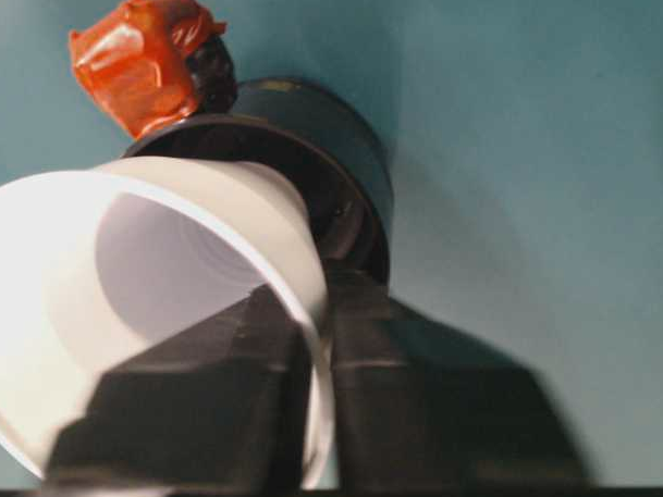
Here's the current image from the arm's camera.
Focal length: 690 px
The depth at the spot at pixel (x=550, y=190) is 21.2 centimetres.
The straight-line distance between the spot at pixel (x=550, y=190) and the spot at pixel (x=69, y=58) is 15.1 centimetres.
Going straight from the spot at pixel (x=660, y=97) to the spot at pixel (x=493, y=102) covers 4.9 centimetres.
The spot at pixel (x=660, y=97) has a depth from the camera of 19.8 centimetres.
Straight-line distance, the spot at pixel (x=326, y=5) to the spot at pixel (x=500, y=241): 9.0 centimetres.
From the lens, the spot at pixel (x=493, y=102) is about 20.3 centimetres away.
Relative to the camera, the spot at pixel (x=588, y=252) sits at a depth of 21.9 centimetres.
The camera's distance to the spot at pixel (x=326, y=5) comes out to 19.5 centimetres.
